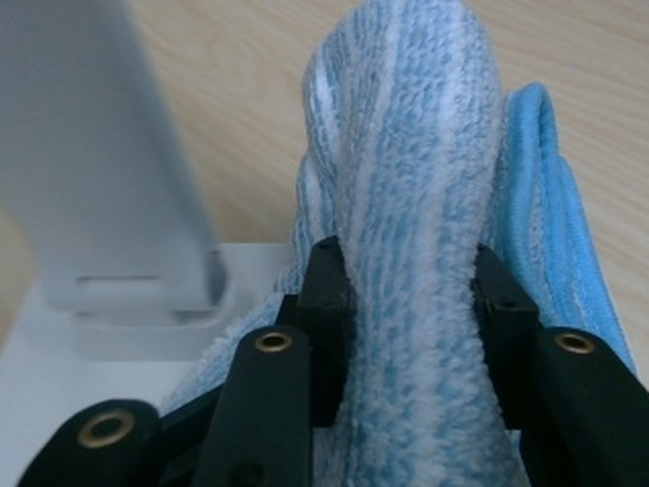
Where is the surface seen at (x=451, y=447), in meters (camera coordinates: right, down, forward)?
(0.018, 0.028, 0.060)

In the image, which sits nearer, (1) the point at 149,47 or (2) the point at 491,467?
(2) the point at 491,467

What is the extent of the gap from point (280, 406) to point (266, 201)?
12.7 centimetres

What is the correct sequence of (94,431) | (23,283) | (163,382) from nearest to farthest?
(94,431), (163,382), (23,283)

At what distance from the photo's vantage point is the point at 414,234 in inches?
2.98

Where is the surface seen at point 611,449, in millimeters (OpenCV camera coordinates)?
(32, 23, 46)

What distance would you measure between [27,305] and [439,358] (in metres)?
0.148

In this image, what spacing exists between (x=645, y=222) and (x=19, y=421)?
0.713 ft

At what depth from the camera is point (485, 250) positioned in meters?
0.087

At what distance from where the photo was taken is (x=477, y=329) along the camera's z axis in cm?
7.1

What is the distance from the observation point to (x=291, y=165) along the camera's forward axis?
18.8 cm

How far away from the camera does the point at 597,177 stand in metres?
0.170

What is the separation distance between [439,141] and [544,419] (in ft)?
0.161

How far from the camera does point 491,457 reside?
0.196ft

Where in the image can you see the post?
(90, 183)

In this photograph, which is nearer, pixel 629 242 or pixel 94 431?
pixel 94 431

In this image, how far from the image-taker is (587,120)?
191 millimetres

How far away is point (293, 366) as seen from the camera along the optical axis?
6.3cm
